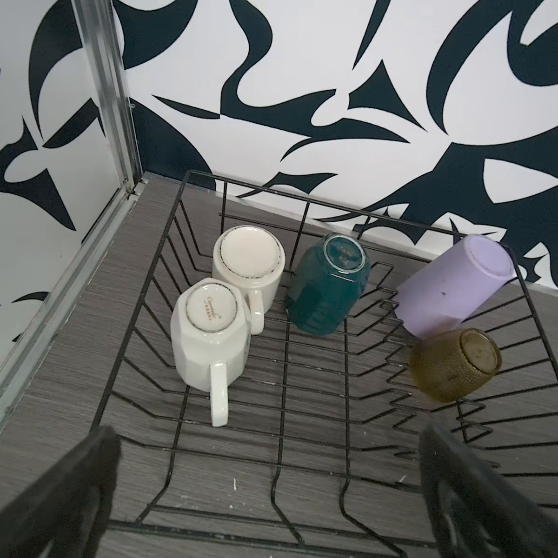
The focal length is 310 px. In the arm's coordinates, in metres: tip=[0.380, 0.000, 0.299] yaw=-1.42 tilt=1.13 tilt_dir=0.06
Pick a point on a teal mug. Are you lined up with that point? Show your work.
Teal mug: pixel (330, 275)
Going straight down, the gripper lands at: (213, 497)
Error right in the image ~ 0.096 m
Error up in the image ~ 0.170 m
Image right, in the arm's axes = (cos(yaw), sin(yaw)) = (cos(-1.42), sin(-1.42)) = (0.150, -0.989)
Image up, in the arm's axes = (-sin(yaw), cos(yaw)) = (0.989, 0.150)
Move = error right * image right + error up * image up = 0.096 * (0.150, -0.989) + 0.170 * (0.989, 0.150) = (0.183, -0.069) m
Goal = tip + move = (0.380, 0.000) + (0.183, -0.069) = (0.563, -0.069) m
Distance to move = sqrt(0.183**2 + (-0.069)**2) = 0.196 m
Lined up (within 0.02 m)? 0.196 >= 0.02, so no
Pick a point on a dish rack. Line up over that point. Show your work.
Dish rack: pixel (302, 479)
Going straight down, the gripper lands at: (213, 497)
Error right in the image ~ 0.091 m
Error up in the image ~ 0.014 m
Image right, in the arm's axes = (cos(yaw), sin(yaw)) = (cos(-1.42), sin(-1.42)) = (0.150, -0.989)
Image up, in the arm's axes = (-sin(yaw), cos(yaw)) = (0.989, 0.150)
Move = error right * image right + error up * image up = 0.091 * (0.150, -0.989) + 0.014 * (0.989, 0.150) = (0.027, -0.088) m
Goal = tip + move = (0.380, 0.000) + (0.027, -0.088) = (0.407, -0.088) m
Distance to move = sqrt(0.027**2 + (-0.088)**2) = 0.092 m
Lined up to begin with (within 0.02 m)? 0.092 >= 0.02, so no
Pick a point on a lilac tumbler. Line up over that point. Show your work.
Lilac tumbler: pixel (438, 297)
Going straight down, the gripper lands at: (213, 497)
Error right in the image ~ 0.248 m
Error up in the image ~ 0.184 m
Image right, in the arm's axes = (cos(yaw), sin(yaw)) = (cos(-1.42), sin(-1.42)) = (0.150, -0.989)
Image up, in the arm's axes = (-sin(yaw), cos(yaw)) = (0.989, 0.150)
Move = error right * image right + error up * image up = 0.248 * (0.150, -0.989) + 0.184 * (0.989, 0.150) = (0.219, -0.218) m
Goal = tip + move = (0.380, 0.000) + (0.219, -0.218) = (0.599, -0.218) m
Distance to move = sqrt(0.219**2 + (-0.218)**2) = 0.309 m
Lined up to begin with (within 0.02 m)? 0.309 >= 0.02, so no
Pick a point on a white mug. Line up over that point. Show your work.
White mug: pixel (249, 254)
Going straight down, the gripper lands at: (213, 497)
Error right in the image ~ 0.015 m
Error up in the image ~ 0.200 m
Image right, in the arm's axes = (cos(yaw), sin(yaw)) = (cos(-1.42), sin(-1.42)) = (0.150, -0.989)
Image up, in the arm's axes = (-sin(yaw), cos(yaw)) = (0.989, 0.150)
Move = error right * image right + error up * image up = 0.015 * (0.150, -0.989) + 0.200 * (0.989, 0.150) = (0.200, 0.015) m
Goal = tip + move = (0.380, 0.000) + (0.200, 0.015) = (0.580, 0.015) m
Distance to move = sqrt(0.200**2 + 0.015**2) = 0.201 m
Lined up to begin with (within 0.02 m)? 0.201 >= 0.02, so no
